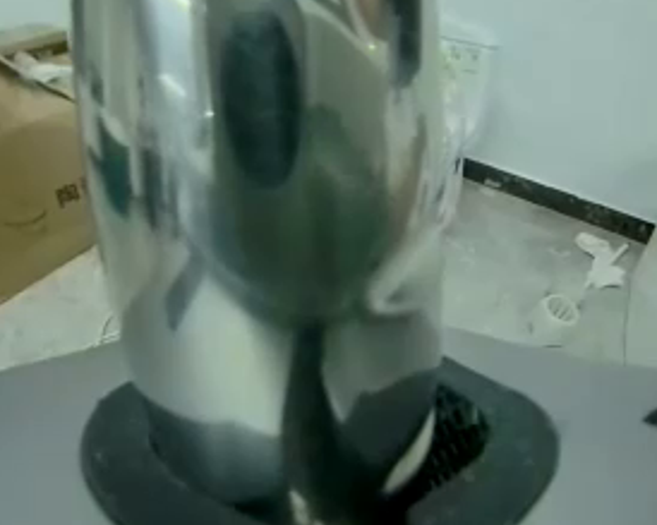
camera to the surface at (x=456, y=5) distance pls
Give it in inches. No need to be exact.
Roughly 39 inches
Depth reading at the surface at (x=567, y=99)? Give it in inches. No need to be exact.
Roughly 41 inches
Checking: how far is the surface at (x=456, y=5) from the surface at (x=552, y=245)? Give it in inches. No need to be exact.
Roughly 35 inches
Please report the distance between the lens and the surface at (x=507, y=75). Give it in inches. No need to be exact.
Roughly 43 inches
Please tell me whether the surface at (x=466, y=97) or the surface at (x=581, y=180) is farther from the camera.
The surface at (x=581, y=180)
